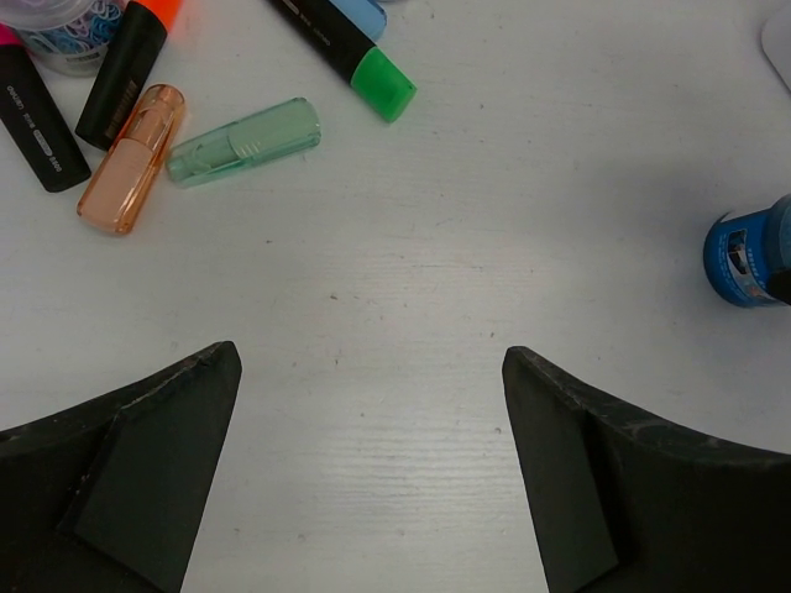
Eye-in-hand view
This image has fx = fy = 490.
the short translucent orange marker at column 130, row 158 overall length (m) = 0.085
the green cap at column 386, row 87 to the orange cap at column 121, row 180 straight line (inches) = 5.8
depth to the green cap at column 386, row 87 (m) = 0.265
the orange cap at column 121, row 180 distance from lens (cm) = 24.7
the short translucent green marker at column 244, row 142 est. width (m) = 0.025
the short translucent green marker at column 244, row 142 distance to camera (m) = 0.259
